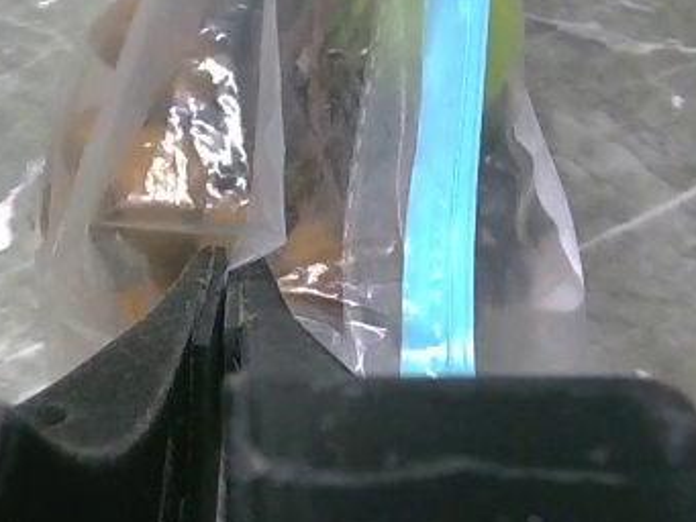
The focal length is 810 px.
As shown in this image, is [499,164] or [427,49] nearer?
[427,49]

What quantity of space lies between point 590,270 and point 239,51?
0.18 metres

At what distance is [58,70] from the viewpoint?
0.29m

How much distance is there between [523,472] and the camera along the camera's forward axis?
0.113 ft

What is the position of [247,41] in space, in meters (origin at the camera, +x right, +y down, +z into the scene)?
(-0.023, -0.050, 0.177)

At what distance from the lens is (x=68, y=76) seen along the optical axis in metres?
0.29

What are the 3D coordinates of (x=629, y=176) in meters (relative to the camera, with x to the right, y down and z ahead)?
(0.106, -0.033, 0.315)

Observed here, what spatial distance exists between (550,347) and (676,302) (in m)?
0.05

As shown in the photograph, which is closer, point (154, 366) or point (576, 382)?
point (576, 382)

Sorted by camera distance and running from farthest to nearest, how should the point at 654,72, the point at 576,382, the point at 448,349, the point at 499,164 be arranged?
the point at 654,72 > the point at 499,164 > the point at 448,349 > the point at 576,382

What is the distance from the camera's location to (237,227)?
0.571ft

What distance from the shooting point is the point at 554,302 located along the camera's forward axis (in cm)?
29.9

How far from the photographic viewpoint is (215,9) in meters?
0.18

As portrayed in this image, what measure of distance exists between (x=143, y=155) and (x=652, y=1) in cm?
24.2

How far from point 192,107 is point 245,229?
0.03m

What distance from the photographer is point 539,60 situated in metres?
0.32

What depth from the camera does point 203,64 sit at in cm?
18.1

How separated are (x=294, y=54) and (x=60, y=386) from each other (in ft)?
0.36

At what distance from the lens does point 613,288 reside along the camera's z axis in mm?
306

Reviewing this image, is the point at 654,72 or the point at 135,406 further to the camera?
the point at 654,72

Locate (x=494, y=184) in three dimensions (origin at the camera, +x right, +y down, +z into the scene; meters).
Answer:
(0.053, -0.029, 0.301)

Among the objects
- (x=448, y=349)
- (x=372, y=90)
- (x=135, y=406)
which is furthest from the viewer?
(x=372, y=90)
